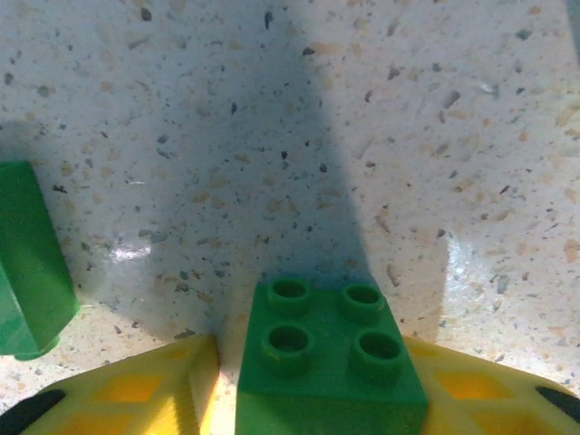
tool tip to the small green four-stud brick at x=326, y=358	30 mm
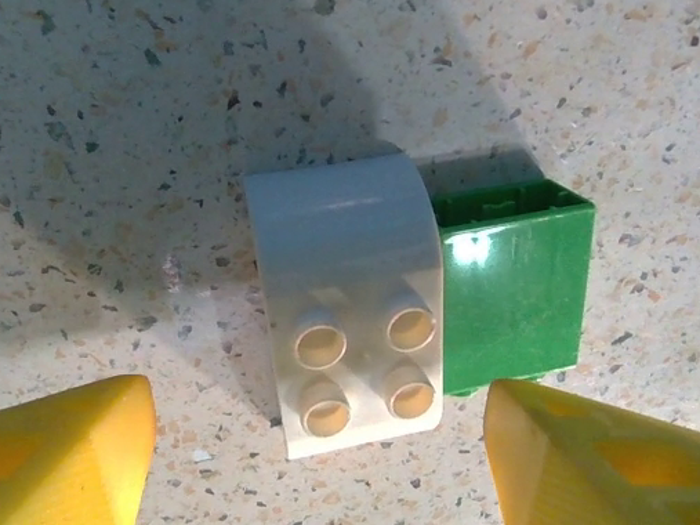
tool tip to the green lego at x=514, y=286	44 mm
